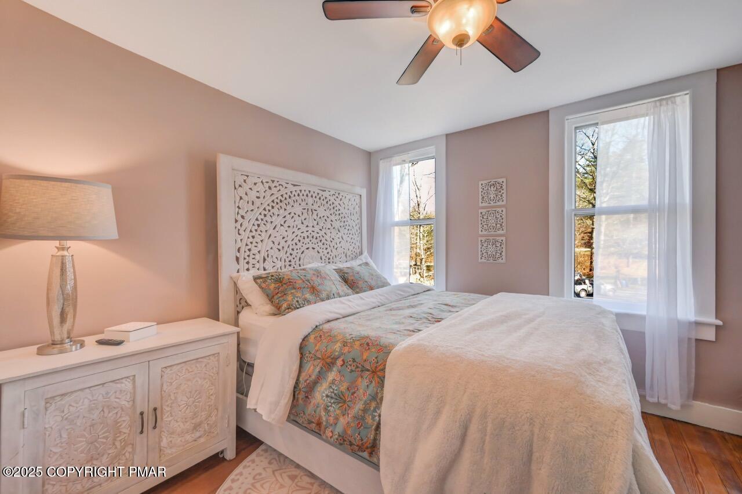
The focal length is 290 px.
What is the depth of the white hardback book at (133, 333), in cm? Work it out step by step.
Endpoints: (103, 336), (157, 325)
Actual span ≈ 28.0 cm
Apparent span = √((157 − 103)² + (336 − 325)²) = 55 px
Distance = focal length × actual span ÷ apparent span = 290 × 28.0 ÷ 55 = 147.6 cm
